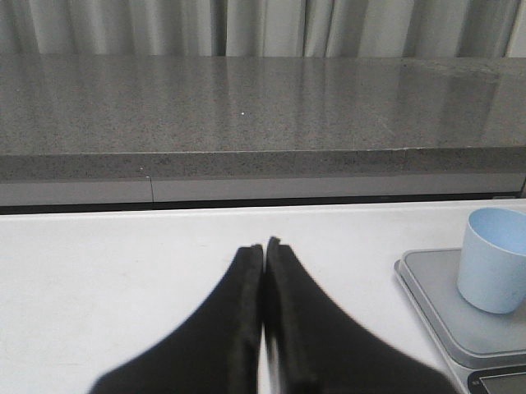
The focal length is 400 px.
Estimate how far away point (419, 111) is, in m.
0.735
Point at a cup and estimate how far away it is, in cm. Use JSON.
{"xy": [496, 258], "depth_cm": 35.9}
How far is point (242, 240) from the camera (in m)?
0.547
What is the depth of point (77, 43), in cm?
109.0
